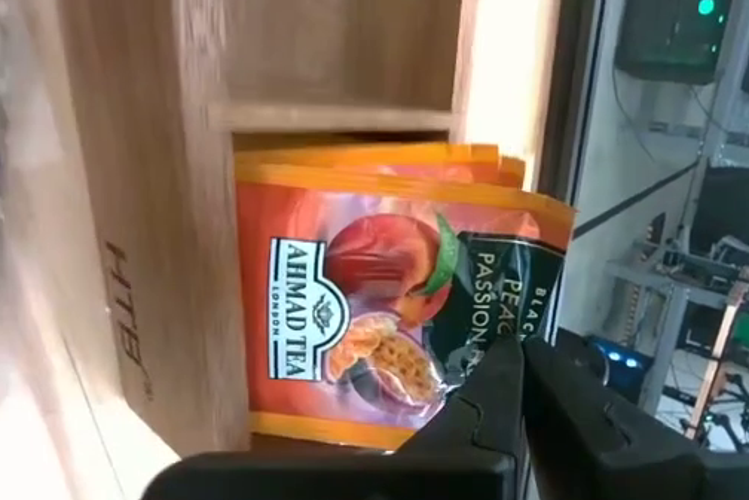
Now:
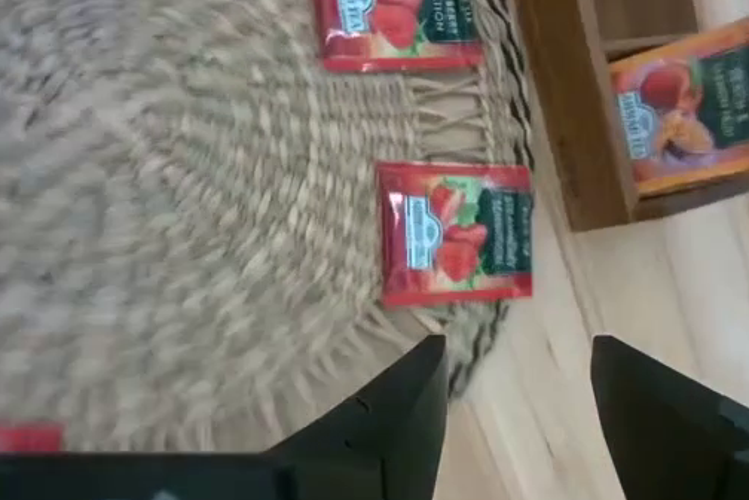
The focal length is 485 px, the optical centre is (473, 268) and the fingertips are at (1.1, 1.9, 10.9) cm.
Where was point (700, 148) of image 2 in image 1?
[414, 394]
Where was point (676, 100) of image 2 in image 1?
[395, 296]
